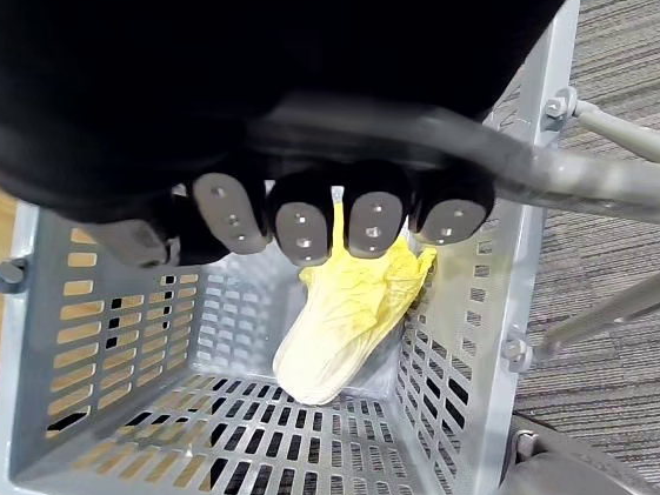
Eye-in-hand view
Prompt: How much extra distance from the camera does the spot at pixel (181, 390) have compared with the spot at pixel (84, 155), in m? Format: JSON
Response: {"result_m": 0.243}

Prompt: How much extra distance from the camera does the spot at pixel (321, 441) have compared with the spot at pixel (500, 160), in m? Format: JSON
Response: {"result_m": 0.181}

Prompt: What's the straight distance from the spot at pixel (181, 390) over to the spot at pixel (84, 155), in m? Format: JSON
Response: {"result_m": 0.295}

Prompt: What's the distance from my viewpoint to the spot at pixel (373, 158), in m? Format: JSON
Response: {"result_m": 0.077}

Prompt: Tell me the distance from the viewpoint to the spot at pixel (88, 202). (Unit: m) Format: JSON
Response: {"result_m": 0.061}

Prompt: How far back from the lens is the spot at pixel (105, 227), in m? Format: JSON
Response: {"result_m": 0.075}

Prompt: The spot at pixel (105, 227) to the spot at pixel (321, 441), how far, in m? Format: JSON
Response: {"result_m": 0.238}

